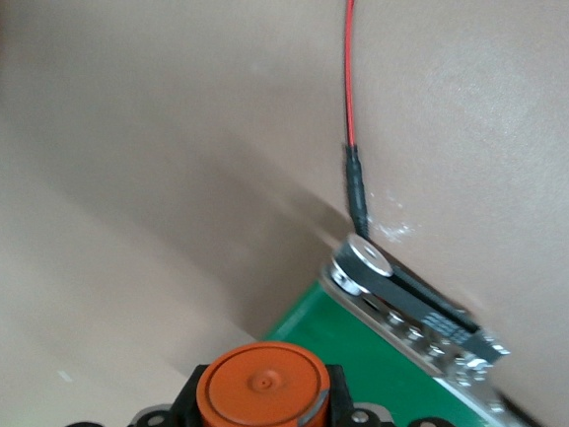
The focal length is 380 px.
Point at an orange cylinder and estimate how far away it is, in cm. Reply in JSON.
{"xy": [263, 393], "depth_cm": 12.6}
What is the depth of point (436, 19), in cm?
20.1
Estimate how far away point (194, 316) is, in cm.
29.2
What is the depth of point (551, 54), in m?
0.20
